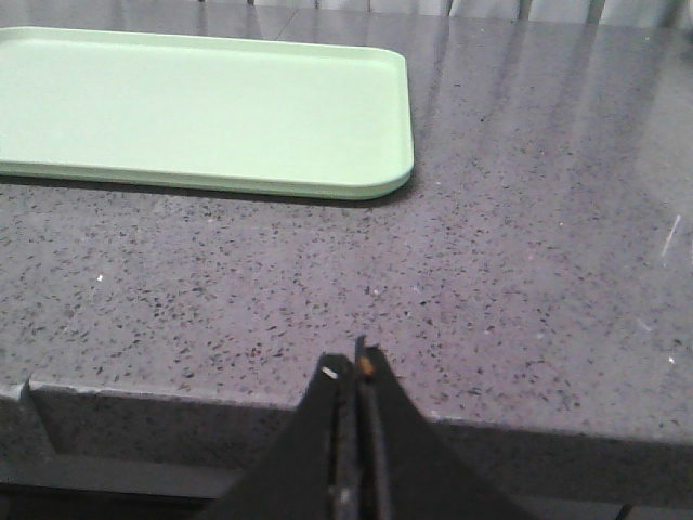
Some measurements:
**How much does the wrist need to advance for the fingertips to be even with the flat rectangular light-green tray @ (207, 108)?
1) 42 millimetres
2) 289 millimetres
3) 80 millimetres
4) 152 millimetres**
2

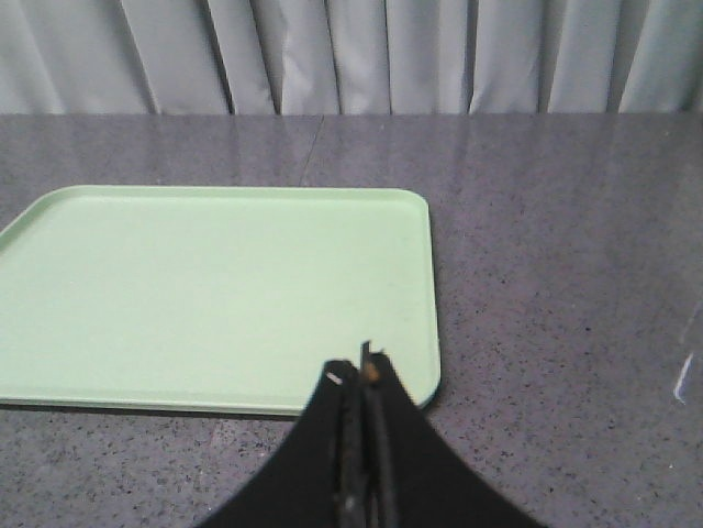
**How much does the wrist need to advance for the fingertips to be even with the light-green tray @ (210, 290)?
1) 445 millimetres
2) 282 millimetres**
2

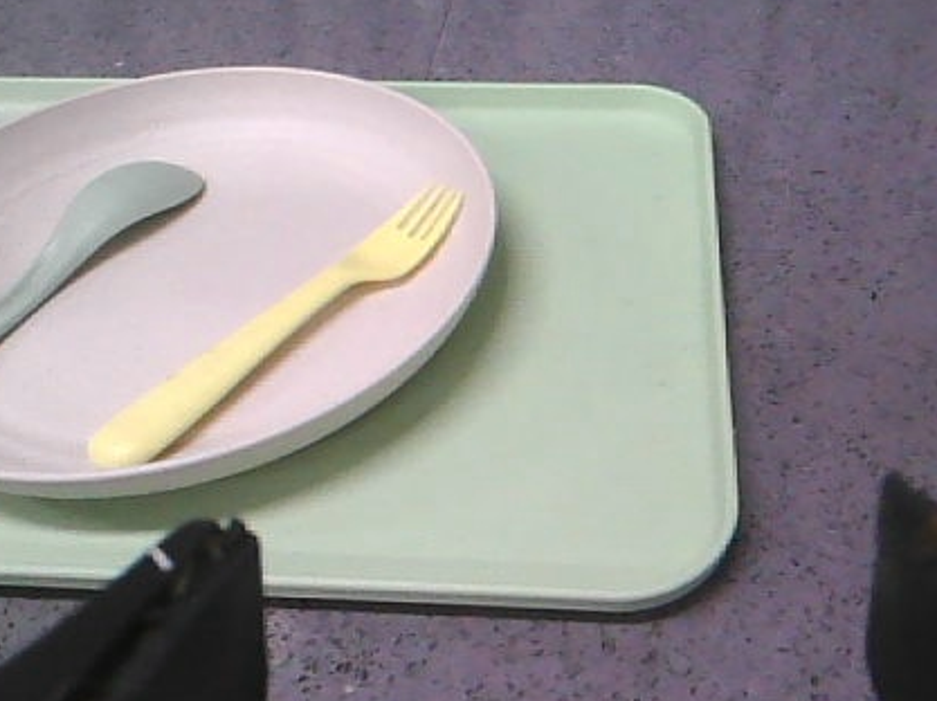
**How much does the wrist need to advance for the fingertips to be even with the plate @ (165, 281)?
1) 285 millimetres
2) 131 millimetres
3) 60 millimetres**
1

